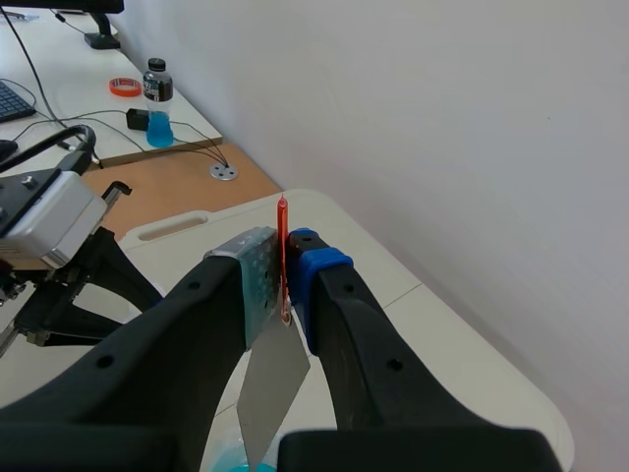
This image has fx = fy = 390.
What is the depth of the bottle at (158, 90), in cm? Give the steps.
True size ≈ 22.8 cm
Opposite edges: (158, 58), (158, 147)
Apparent size = 147 - 58 = 89 px
Depth = focal length × true size / apparent size = 390 × 22.8 / 89 = 99.9 cm
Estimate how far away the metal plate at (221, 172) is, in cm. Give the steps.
True size ≈ 7.5 cm
Opposite edges: (209, 170), (238, 174)
Apparent size = √((238 - 209)² + (174 - 170)²) = 29 px
Depth = focal length × true size / apparent size = 390 × 7.5 / 29 = 100.9 cm
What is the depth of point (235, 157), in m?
1.099
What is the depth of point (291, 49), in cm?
84.5
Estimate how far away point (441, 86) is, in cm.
62.6
